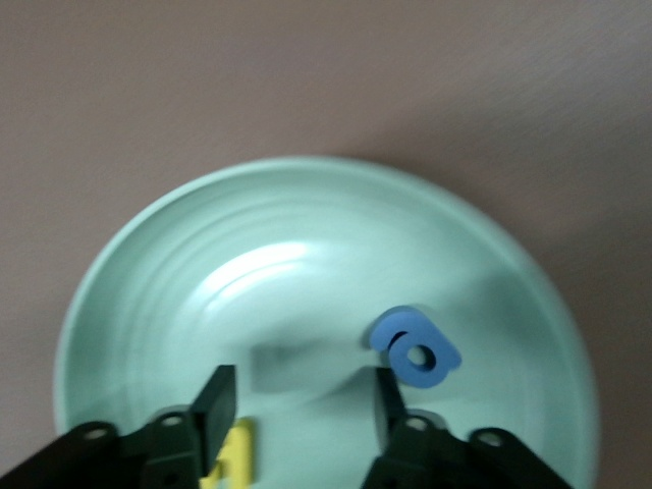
<question>Between the yellow letter near (236, 454) and the pale green plate near (307, 214), how far is it? Report lengths in millimeters. Spell it out.</question>
<answer>one hundred eight millimetres</answer>
<question>Which is at a greater distance from the camera, the yellow letter near (236, 454) or the surface at (476, 17)?</question>
<answer>the yellow letter near (236, 454)</answer>
<question>For the log: distance between the surface at (241, 311) and the surface at (367, 41)? Report lengths in millimeters. Spell it out.</question>
<answer>one hundred twenty millimetres</answer>
<question>Nearer to camera: the surface at (555, 269), or the surface at (582, 384)?</question>
<answer>the surface at (582, 384)</answer>
<question>Taking depth into account, what's the distance between the surface at (514, 53) and the surface at (555, 269)? Report lengths in millimeters. Spell it out.</question>
<answer>eighty-four millimetres</answer>
<question>How much distance separates the camera from the pale green plate near (307, 214)? Report lengths in millimeters. Spell it out.</question>
<answer>one hundred fifty-five millimetres</answer>
